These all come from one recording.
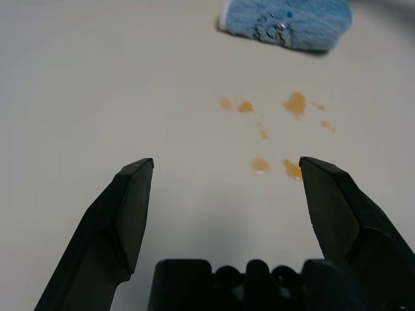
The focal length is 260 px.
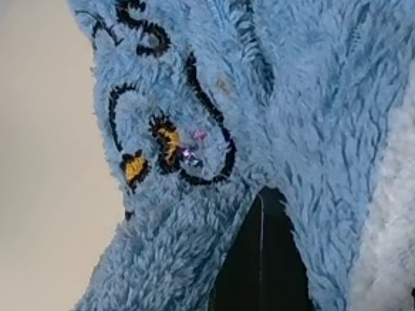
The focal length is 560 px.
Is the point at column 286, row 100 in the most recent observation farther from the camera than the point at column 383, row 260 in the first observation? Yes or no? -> yes
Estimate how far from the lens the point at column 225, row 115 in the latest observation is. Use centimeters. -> 11.8cm
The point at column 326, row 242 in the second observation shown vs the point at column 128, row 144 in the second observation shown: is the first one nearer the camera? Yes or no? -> yes
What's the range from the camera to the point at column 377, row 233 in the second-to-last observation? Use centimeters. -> 7.1cm
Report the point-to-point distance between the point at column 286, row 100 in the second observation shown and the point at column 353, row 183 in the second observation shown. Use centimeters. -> 2.3cm
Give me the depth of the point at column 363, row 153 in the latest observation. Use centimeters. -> 8.5cm
